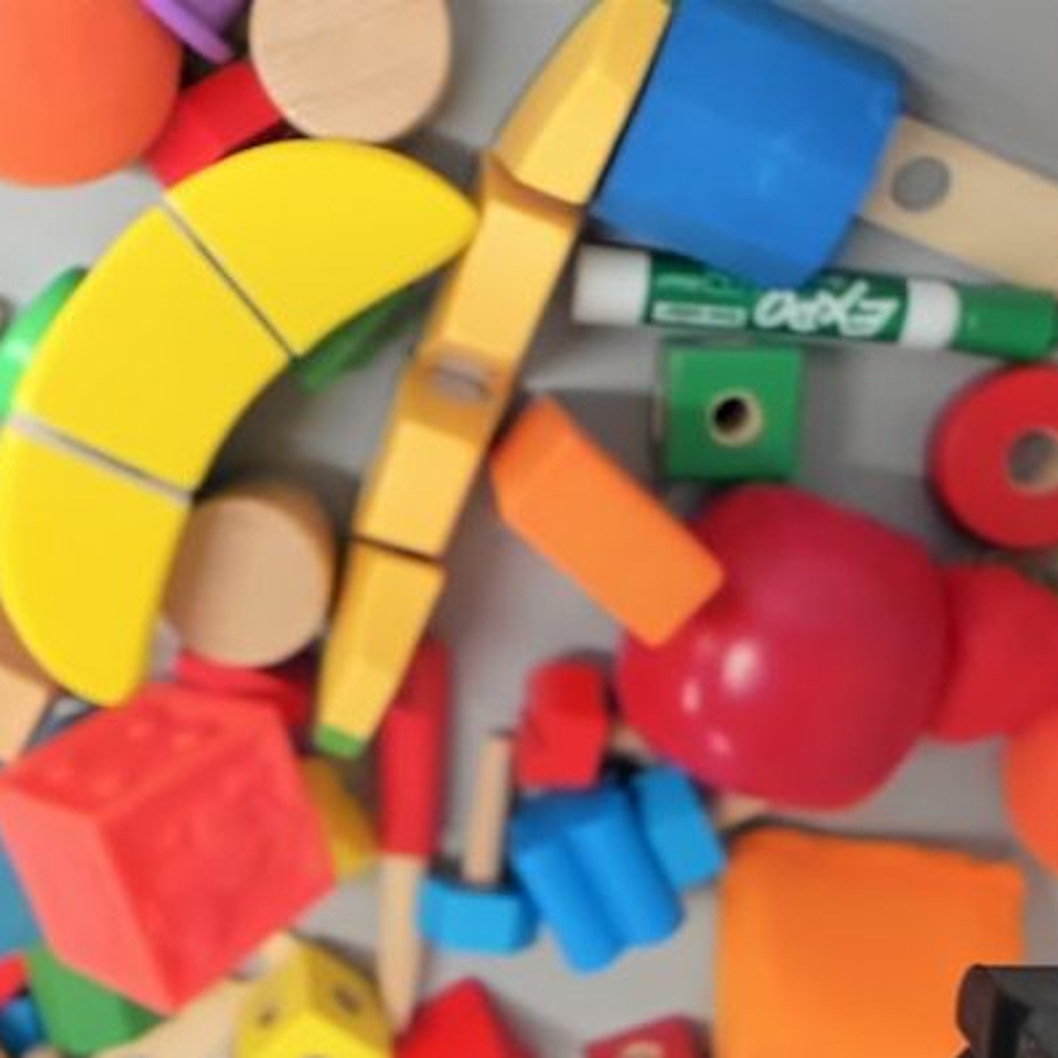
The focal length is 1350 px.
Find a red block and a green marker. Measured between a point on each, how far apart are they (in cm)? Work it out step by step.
Red block: at (158, 827), depth ≈ 30.9 cm
Green marker: at (627, 286), depth ≈ 33.0 cm
Difference in the image plane ≈ 17.0 cm
Depth difference = 33.0 - 30.9 = 2.1 cm
Distance = sqrt(difference in the image plane^2 + depth difference^2) = sqrt(17.0^2 + 2.1^2) = 17.1 cm
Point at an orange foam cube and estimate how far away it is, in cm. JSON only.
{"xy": [851, 939], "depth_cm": 37.2}
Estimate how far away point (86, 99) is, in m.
0.276
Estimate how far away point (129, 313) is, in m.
0.276
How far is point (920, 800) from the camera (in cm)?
38.9
